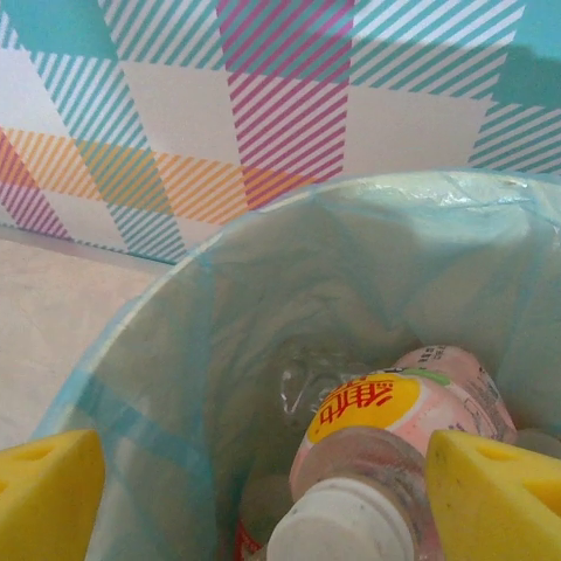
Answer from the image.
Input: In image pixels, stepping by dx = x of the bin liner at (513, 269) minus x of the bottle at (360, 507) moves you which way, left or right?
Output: Right
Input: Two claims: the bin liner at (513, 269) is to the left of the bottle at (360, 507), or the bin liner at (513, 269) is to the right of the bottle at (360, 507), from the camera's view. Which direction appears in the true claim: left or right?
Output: Right
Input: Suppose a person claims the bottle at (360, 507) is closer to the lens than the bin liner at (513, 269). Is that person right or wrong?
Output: Right
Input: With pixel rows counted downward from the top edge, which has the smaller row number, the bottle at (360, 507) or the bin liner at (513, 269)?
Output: The bin liner
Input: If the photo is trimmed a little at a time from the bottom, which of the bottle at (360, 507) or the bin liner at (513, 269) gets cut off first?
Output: The bottle
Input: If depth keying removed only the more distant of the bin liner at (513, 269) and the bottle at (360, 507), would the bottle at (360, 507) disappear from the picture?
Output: No
